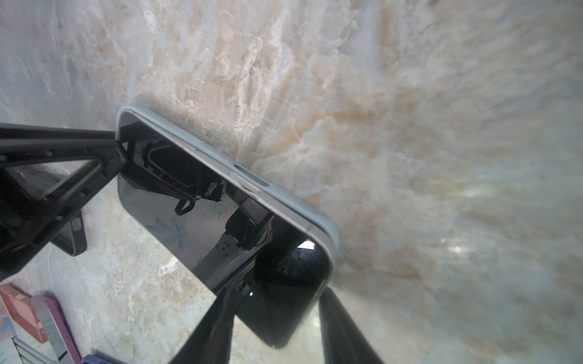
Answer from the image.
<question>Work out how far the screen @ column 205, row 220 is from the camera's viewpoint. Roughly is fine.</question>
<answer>about 12 centimetres</answer>
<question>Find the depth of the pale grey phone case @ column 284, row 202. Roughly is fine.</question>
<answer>about 10 centimetres</answer>
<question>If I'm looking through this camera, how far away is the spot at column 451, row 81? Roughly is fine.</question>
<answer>about 7 centimetres</answer>
